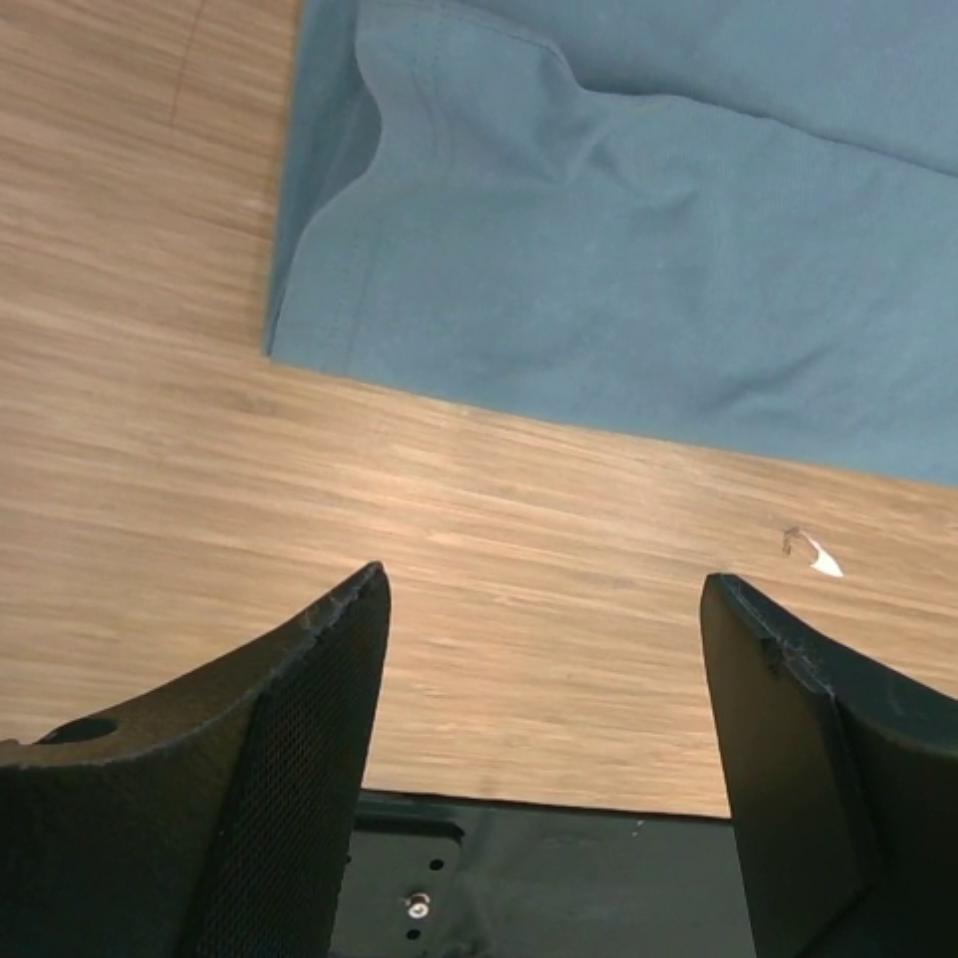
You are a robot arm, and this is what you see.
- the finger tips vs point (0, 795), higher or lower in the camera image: higher
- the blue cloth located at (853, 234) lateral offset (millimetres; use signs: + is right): 112
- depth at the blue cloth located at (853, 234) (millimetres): 293
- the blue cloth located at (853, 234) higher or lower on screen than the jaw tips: higher
